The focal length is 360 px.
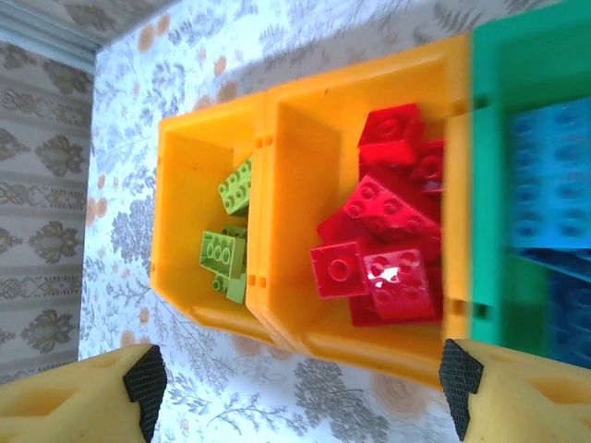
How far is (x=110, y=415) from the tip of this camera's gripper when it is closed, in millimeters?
45

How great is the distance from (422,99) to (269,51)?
0.189 meters

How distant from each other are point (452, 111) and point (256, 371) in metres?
0.270

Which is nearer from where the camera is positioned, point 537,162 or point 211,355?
point 537,162

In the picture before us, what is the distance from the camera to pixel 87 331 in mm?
529

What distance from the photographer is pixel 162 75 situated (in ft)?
1.475

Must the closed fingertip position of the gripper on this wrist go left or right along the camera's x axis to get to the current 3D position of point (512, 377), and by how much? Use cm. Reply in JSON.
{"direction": "right", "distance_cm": 4.0}

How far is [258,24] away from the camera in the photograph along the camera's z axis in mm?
352

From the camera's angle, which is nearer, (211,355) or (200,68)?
(211,355)

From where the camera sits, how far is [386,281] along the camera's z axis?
20.7cm

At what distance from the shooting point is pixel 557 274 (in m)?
0.177

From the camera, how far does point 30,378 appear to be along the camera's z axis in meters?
0.070

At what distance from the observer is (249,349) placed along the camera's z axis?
33.2 centimetres

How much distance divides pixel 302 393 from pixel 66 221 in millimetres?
512

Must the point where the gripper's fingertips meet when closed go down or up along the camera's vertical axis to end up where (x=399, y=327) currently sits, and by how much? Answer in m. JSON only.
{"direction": "down", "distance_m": 0.033}

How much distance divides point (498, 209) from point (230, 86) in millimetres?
303

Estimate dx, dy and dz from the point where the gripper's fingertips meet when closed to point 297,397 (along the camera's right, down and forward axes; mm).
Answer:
(-2, 110, 204)

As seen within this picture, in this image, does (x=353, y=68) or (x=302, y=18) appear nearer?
(x=353, y=68)

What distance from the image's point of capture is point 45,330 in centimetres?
56.7

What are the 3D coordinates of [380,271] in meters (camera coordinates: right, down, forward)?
(0.047, 0.029, 0.206)

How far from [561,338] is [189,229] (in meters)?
0.265

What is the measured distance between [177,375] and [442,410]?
28.3cm

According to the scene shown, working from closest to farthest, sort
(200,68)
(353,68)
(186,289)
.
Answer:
(353,68), (186,289), (200,68)

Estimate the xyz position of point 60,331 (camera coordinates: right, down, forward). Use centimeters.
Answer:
(-38.9, 18.1, 58.3)

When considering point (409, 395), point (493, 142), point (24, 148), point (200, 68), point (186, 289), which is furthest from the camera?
point (24, 148)

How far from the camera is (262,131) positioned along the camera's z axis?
231mm

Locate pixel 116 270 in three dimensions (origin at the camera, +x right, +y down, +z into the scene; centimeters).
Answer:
(-24.7, 6.8, 48.8)
